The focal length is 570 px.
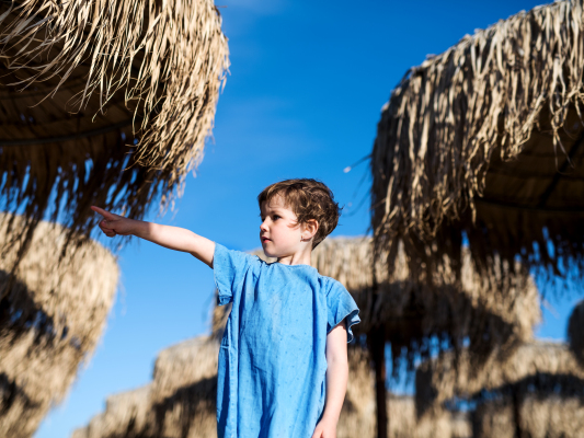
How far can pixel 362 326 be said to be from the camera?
6078mm

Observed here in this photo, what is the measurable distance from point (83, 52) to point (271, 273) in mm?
961

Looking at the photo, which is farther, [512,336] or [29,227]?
[512,336]

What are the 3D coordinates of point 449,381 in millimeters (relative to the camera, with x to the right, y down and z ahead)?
(2472, 2551, 9031)

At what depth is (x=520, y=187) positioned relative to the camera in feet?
12.0

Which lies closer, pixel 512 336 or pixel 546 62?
pixel 546 62

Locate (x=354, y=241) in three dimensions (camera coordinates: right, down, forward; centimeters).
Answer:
(70, 25, 641)

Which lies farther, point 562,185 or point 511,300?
point 511,300

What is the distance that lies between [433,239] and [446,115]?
104 cm

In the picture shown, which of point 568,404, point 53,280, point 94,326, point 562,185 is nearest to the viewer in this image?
point 562,185

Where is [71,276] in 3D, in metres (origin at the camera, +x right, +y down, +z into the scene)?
(-2.01, 0.52, 5.17)

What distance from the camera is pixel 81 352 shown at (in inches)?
238

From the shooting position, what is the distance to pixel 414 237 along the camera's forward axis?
11.9 feet

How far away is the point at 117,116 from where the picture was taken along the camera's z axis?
2.35m

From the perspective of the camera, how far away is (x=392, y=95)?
3394 mm

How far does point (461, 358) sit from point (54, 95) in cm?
703

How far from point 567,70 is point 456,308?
329cm

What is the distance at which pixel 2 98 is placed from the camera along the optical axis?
90.6 inches

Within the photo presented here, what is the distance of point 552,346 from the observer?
11258 millimetres

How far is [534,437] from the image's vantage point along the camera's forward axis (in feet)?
40.8

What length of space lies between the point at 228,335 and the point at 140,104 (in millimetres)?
1148

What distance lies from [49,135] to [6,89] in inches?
11.9

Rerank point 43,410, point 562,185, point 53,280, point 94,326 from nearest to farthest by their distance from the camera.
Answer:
point 562,185, point 53,280, point 94,326, point 43,410
